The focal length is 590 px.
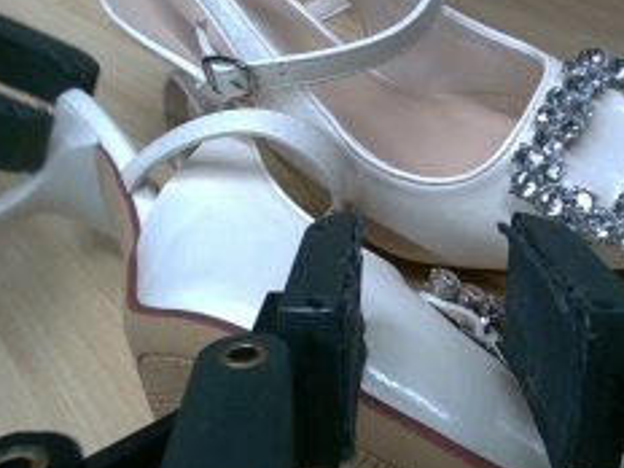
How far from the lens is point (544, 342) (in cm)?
8.2

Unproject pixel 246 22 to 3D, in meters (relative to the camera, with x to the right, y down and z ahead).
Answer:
(-0.019, -0.061, 0.171)

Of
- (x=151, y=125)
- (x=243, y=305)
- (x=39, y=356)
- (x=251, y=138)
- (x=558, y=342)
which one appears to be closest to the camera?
(x=558, y=342)

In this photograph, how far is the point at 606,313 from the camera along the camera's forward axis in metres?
0.068

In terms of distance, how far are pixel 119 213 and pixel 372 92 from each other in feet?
0.296

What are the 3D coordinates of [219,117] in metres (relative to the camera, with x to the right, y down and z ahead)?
(-0.023, -0.030, 0.154)

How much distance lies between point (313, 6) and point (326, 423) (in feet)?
0.554

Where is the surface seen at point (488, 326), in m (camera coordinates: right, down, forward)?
(0.048, 0.025, 0.156)

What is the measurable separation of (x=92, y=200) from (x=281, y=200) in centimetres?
9.3

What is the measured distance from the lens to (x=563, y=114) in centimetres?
14.8

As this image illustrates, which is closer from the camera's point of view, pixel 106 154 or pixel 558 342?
pixel 558 342

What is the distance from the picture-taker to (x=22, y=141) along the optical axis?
0.621 feet

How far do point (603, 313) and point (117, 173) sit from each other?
149 mm

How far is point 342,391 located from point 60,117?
0.546 feet

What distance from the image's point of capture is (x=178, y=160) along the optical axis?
17.0 cm

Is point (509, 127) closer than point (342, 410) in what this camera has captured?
No

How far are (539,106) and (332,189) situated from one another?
6.1cm

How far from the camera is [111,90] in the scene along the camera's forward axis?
31.2cm

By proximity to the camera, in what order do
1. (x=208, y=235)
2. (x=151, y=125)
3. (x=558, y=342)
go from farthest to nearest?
1. (x=151, y=125)
2. (x=208, y=235)
3. (x=558, y=342)

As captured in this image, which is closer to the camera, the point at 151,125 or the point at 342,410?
the point at 342,410

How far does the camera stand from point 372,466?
0.096 metres

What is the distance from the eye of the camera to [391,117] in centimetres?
19.8

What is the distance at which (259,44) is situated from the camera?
0.556 feet
